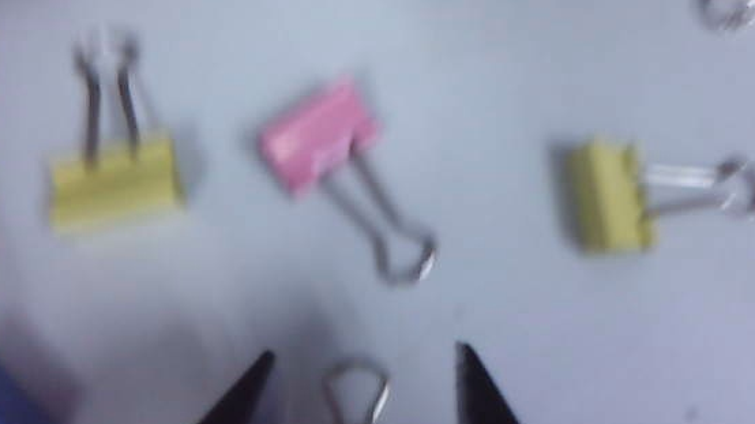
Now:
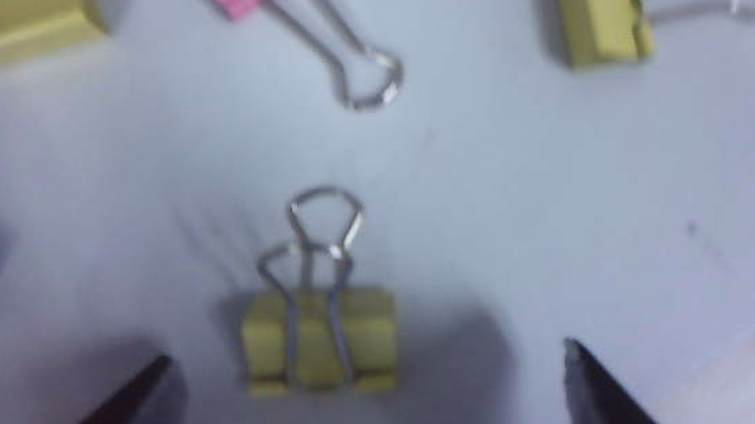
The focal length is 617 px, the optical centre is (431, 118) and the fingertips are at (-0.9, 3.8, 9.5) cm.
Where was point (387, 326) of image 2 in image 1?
out of view
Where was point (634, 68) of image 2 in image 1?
[639, 256]
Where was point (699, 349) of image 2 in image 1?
out of view
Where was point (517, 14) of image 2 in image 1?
[537, 202]
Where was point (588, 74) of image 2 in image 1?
[599, 259]
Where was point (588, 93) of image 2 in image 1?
[597, 277]
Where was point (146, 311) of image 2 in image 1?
out of view
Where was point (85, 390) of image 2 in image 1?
out of view
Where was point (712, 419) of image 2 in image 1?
out of view
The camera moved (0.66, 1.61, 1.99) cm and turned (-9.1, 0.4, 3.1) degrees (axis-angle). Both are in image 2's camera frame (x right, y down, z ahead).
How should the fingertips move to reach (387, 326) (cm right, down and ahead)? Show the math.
Same point in image 1: out of view, so can't triangulate
Estimated depth: about 10.5 cm
Right of the camera = (x - centre x) * depth / focal length = (387 - 431) * 10.5 / 617 = -0.7 cm
Down from the camera = (y - centre y) * depth / focal length = (326 - 118) * 10.5 / 617 = 3.5 cm
From the fingertips = (right, down, depth) - fingertips = (-0.7, 3.5, 10.5) - (-0.9, 3.8, 9.5) = (0.2, -0.3, 1.0) cm
Would the fingertips close on that exact spot? maybe
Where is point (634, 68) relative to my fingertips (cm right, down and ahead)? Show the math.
Same point in image 1: (639, 256)
Lens distortion: small
Without the rotation = (639, 256) rotated by (9.1, -0.4, -3.1) degrees = (634, 145)
Parallax in y = 145 - 68 = 77 px
Pixels from centre = 145 - 118 = 27 px
Depth = (focal length * move down - pixels from centre * move ahead) / parallax = (617 * 1.61 - 27 * 1.99) / 77 = (993.37 - 53.73) / 77 = 939.64 / 77 = 12.2 cm
Right of the camera = (x - centre x) * depth / focal length = (634 - 431) * 12.2 / 617 = 4.0 cm
Down from the camera = (y - centre y) * depth / focal length = (68 - 118) * 12.2 / 617 = -1.0 cm
From the fingertips = (right, down, depth) - fingertips = (4.0, -1.0, 12.2) - (-0.9, 3.8, 9.5) = (4.9, -4.8, 2.7) cm
Would the fingertips close on that exact spot? no
